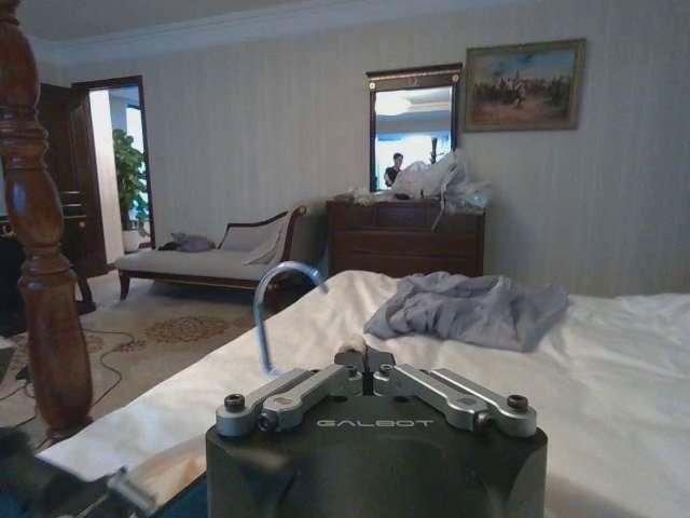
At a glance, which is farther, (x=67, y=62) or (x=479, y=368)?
(x=67, y=62)

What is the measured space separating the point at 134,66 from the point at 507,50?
137.51 inches

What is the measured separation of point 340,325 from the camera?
114.1 centimetres

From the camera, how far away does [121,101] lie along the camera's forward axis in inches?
175.07

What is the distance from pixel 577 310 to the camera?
4.298ft

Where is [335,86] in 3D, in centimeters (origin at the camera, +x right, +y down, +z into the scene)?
(-3.6, -149.2, 358.6)

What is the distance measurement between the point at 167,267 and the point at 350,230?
160.3 centimetres

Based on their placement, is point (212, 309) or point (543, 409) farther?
point (212, 309)

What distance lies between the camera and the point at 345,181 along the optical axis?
145.48 inches

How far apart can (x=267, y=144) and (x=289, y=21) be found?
3.457ft

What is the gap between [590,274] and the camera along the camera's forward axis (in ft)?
10.47

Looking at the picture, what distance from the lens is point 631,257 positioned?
3079 millimetres

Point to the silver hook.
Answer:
(260,310)

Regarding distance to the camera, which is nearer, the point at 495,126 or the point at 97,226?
the point at 495,126

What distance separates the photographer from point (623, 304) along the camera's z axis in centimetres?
138.9

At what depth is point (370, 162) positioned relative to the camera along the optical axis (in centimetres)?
355.8

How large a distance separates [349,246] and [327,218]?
15.42 inches

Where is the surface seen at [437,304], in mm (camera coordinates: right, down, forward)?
(238, 105, 1033)
